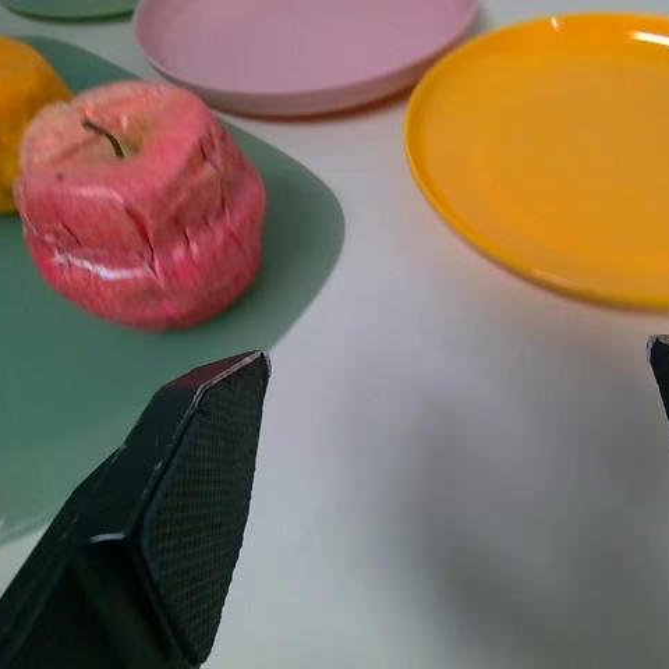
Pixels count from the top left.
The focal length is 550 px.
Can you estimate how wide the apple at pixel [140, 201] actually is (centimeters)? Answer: 7.4 centimeters
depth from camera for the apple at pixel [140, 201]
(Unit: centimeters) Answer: 15.8 centimeters
